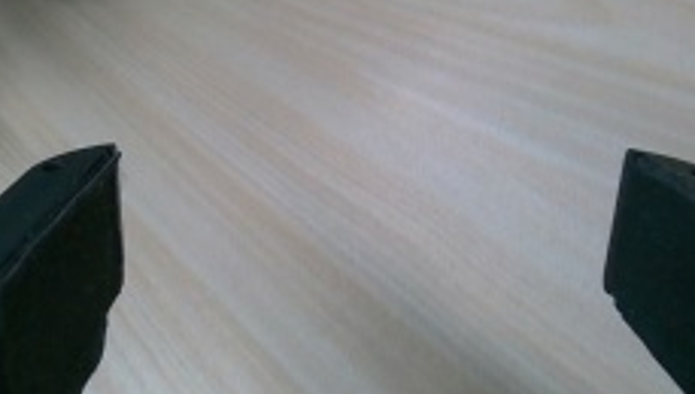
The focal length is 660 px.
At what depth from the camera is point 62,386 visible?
77mm

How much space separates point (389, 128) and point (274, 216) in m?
0.042

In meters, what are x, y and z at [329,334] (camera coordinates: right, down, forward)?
(-0.005, 0.034, 0.168)

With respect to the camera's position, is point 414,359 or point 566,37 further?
point 566,37

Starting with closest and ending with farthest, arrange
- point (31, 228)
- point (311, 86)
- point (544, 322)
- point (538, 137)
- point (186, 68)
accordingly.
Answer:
1. point (31, 228)
2. point (544, 322)
3. point (538, 137)
4. point (311, 86)
5. point (186, 68)

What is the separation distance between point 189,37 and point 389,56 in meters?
0.087

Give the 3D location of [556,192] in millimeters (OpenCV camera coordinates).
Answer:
(51, -2, 168)

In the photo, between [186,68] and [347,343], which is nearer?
[347,343]

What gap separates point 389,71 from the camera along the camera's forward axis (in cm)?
20.6

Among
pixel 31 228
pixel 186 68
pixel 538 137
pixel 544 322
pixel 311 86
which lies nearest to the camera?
pixel 31 228

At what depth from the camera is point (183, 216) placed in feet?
0.666

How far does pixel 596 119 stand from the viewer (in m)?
0.174

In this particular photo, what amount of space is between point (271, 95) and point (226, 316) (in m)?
0.077

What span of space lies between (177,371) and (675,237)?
0.429 ft

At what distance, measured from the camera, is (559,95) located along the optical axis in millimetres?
182

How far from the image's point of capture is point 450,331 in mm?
159

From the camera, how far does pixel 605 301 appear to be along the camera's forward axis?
151 mm

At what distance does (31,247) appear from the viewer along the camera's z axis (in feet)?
0.224

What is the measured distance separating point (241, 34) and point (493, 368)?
0.493 feet

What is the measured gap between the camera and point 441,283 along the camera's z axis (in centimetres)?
16.5

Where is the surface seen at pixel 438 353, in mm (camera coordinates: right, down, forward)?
(20, 35, 157)

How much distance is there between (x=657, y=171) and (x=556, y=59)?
0.106 metres

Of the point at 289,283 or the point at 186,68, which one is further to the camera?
the point at 186,68
